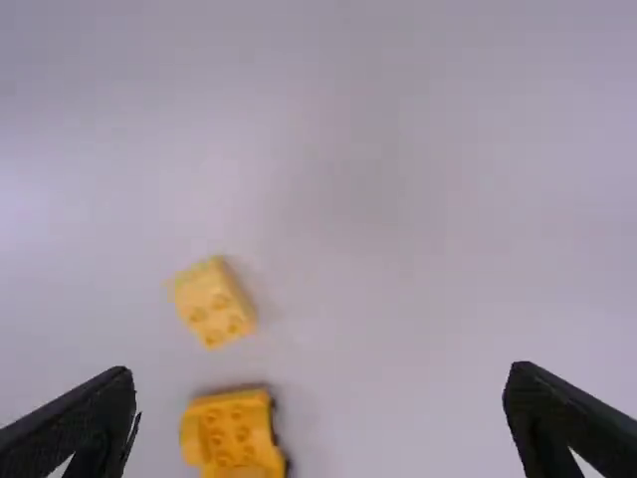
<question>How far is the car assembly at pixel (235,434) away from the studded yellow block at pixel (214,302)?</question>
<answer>approximately 0.086 m</answer>
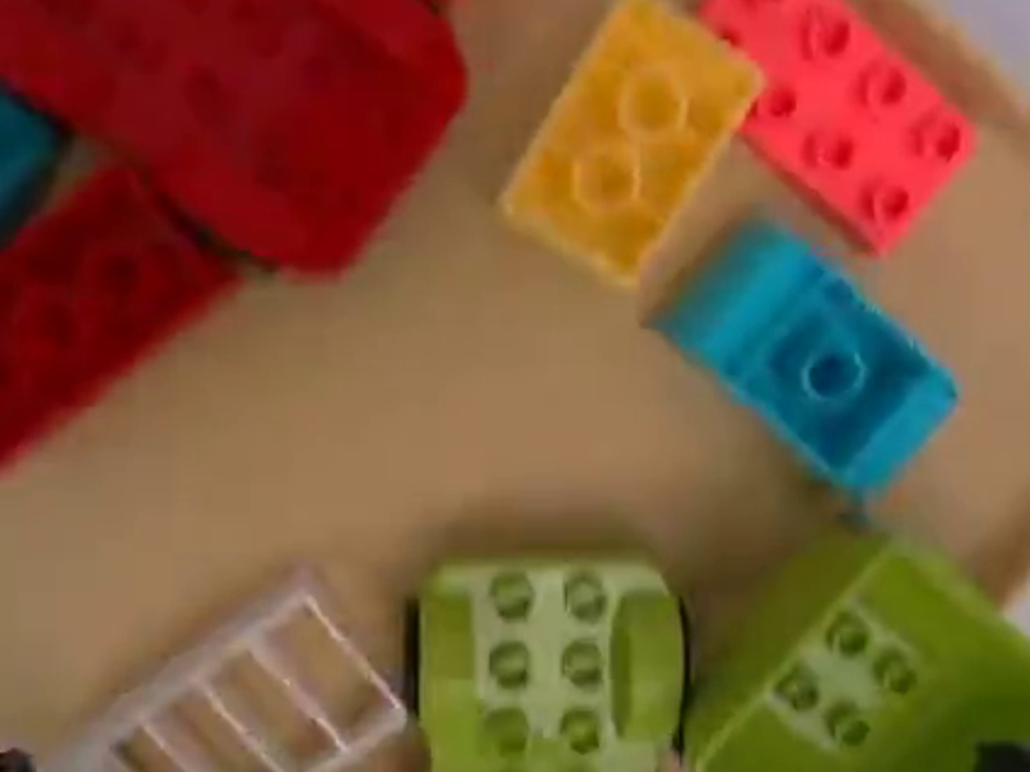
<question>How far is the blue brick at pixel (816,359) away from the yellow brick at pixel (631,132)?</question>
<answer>approximately 0.060 m</answer>
